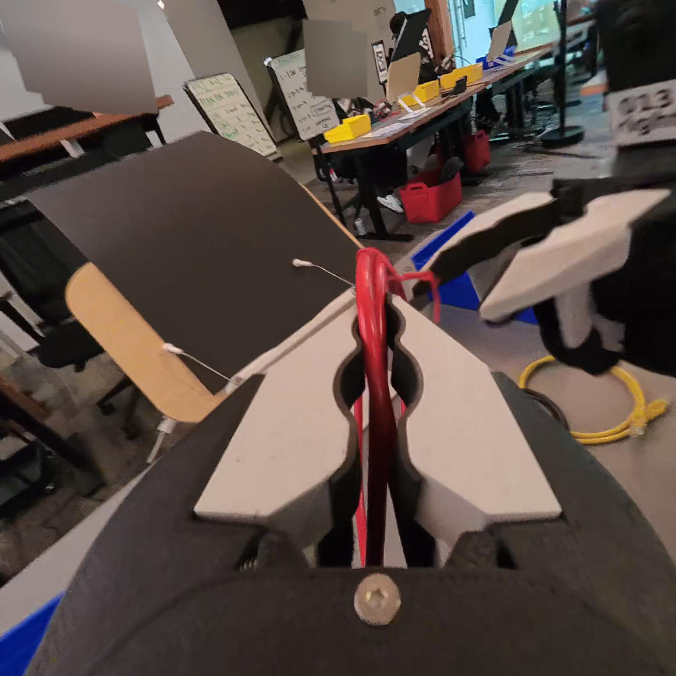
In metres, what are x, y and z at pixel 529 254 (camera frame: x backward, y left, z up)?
(-0.132, -0.073, 0.031)

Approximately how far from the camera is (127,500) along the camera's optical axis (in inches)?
2.77

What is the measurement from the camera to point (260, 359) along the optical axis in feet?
1.458

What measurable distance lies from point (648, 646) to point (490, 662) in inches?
0.87

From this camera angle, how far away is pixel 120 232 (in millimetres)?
511

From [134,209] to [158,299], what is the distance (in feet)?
0.514

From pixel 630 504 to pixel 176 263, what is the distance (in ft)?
1.692

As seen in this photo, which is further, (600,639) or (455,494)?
(455,494)

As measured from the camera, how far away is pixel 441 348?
0.332 feet

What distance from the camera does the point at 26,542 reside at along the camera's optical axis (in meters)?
1.665

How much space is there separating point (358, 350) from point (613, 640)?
0.248 feet

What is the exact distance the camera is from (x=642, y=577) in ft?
0.163

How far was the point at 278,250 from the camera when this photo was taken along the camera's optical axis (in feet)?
1.729

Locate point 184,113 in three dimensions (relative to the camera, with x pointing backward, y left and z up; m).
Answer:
(-4.202, 1.567, 2.385)

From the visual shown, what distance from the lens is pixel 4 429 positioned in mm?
1732

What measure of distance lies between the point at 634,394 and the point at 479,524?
496 mm

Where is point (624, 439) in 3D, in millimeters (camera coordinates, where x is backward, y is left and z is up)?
(-384, -327, -115)

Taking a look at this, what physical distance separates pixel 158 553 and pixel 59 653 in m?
0.014

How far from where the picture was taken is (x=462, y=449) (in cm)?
7.2
